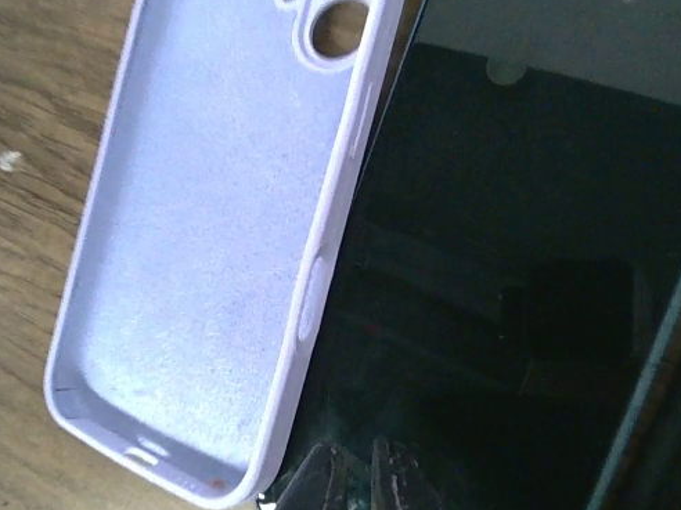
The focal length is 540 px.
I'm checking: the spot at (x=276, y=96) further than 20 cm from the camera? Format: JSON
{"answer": false}
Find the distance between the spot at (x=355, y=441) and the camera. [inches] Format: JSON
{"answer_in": 4.8}
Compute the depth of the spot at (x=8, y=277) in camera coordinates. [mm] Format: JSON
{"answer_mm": 174}
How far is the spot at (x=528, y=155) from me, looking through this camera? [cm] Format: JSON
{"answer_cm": 11.5}
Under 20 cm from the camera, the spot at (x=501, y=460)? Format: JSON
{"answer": true}
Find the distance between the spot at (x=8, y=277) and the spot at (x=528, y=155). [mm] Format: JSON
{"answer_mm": 160}
